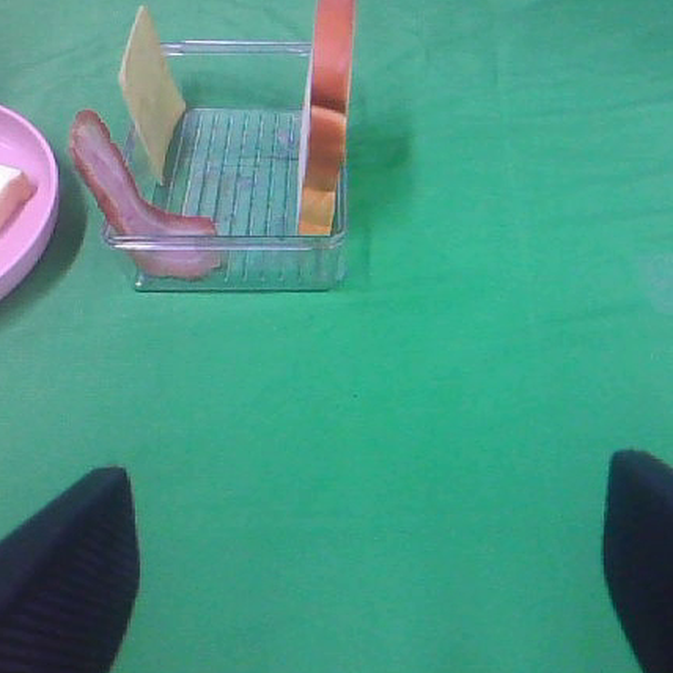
Measured sideways from the fingers, the position of the bacon strip seen at column 98, row 158 is five inches left.
The bacon strip seen at column 98, row 158 has a depth from the camera of seventeen inches.
